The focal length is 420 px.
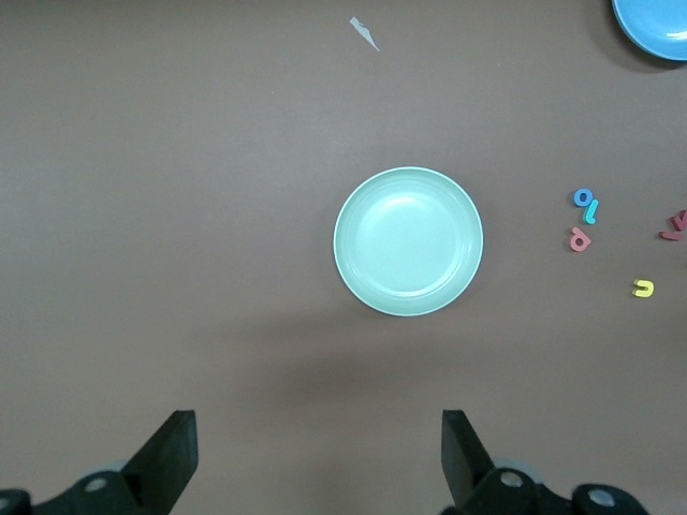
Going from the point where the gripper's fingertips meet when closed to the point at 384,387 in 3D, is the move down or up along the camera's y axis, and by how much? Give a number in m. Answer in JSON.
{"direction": "down", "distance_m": 0.117}

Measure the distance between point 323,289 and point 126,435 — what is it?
14.10 inches

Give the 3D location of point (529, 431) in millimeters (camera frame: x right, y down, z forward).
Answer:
(267, 248, 603)

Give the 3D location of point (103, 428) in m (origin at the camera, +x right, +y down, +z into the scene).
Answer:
(-0.351, 0.241, 0.595)

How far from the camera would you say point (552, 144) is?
55.9 cm

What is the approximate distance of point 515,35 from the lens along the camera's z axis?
1.780 feet

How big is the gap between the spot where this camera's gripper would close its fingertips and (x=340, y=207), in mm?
424

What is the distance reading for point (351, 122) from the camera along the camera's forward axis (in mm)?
553

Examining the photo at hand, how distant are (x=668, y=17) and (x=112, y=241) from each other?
794mm

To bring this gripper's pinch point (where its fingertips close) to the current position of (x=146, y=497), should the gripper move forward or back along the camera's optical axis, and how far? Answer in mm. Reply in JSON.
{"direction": "back", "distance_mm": 51}

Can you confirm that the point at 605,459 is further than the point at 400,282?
Yes

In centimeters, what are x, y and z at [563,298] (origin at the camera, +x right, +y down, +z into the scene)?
(30.4, 5.2, 58.2)

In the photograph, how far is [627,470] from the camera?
2.005 ft

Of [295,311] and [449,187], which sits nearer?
[449,187]

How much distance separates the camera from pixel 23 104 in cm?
54.6

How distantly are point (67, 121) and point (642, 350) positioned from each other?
85.8 cm

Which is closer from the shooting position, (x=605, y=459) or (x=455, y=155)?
(x=455, y=155)

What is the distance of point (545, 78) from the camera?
21.61 inches

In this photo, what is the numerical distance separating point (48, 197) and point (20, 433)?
343 millimetres

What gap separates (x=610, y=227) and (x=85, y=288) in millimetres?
733

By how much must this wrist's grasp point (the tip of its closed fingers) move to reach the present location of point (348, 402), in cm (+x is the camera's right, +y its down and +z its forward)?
(1.2, 13.9, 43.1)

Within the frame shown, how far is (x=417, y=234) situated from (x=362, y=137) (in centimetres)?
14.9

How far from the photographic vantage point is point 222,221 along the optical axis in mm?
566

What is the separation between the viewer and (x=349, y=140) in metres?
0.56

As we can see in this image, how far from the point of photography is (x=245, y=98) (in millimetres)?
548
